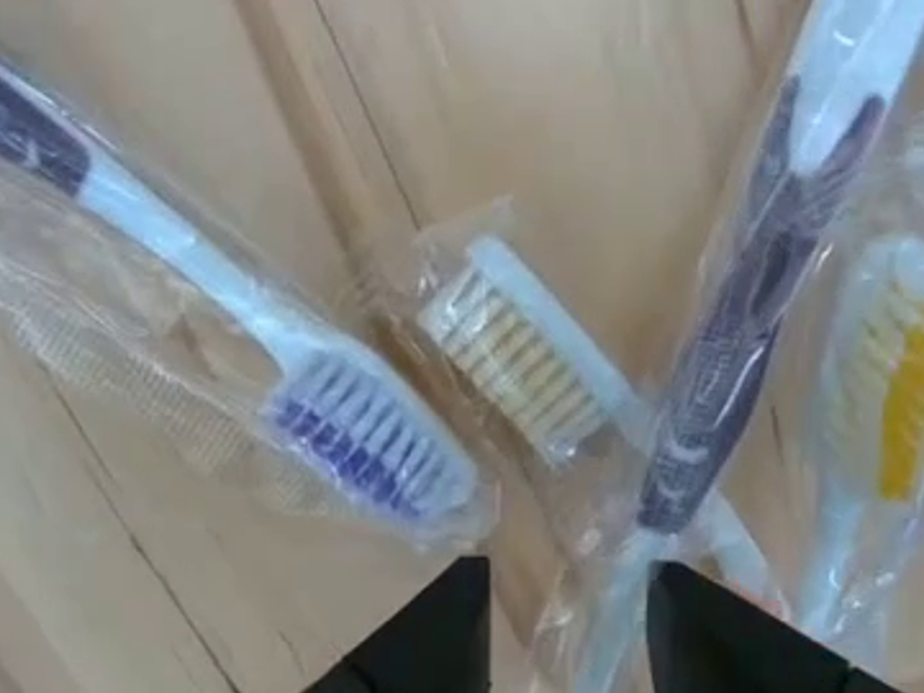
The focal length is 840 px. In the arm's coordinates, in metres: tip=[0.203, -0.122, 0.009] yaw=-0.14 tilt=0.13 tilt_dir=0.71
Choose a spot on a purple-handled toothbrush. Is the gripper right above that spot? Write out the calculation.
Purple-handled toothbrush: at (737, 319)
Spot straight below the gripper: (550, 532)
Gap right in the picture ≈ 0.024 m
Gap up in the picture ≈ 0.034 m
Picture right, in the arm's axes = (cos(yaw), sin(yaw)) = (cos(-0.14), sin(-0.14)) = (0.990, -0.140)
Picture up, in the arm's axes = (-sin(yaw), cos(yaw)) = (0.140, 0.990)
Move = gap right × picture right + gap up × picture up = 0.024 × (0.990, -0.140) + 0.034 × (0.140, 0.990) = (0.029, 0.030) m
Target = tip + move = (0.203, -0.122) + (0.029, 0.030) = (0.232, -0.092) m
Distance to move = √(0.029² + 0.030²) = 0.042 m
Lined up (within 0.02 m)? 0.042 ≥ 0.02, so no
